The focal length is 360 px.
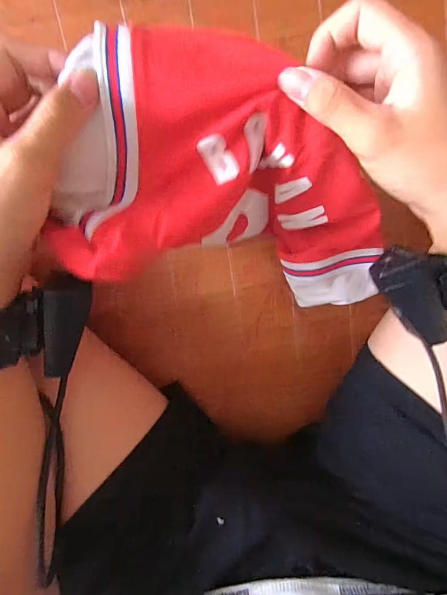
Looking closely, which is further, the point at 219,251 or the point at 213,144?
the point at 219,251

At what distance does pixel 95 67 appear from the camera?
0.661ft

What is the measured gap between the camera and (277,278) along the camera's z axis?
367mm

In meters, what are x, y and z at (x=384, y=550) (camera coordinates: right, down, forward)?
(0.136, 0.215, 0.302)

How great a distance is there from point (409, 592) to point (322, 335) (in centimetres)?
22.3

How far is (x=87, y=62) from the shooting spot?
0.661 feet

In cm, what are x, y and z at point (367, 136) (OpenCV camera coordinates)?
(8.0, -9.0, 19.9)

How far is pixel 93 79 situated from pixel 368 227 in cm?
23.2

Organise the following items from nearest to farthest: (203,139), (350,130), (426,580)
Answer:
(350,130)
(203,139)
(426,580)

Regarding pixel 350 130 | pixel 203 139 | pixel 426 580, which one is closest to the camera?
pixel 350 130

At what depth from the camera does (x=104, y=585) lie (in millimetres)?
301

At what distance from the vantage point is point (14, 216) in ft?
0.623

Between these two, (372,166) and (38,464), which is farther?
(38,464)

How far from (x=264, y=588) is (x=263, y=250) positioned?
28.7 cm

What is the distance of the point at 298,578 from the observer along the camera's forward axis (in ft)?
0.927

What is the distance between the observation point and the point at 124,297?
36.6cm

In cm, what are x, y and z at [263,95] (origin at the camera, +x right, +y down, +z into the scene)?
(2.4, -12.3, 21.6)

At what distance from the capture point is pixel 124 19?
328 millimetres

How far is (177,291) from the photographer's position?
37.0cm

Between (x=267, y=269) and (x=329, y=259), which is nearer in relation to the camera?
(x=329, y=259)

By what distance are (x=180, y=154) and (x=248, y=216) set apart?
0.304 ft

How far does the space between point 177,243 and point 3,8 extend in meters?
0.298

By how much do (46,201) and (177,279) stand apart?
0.174 meters
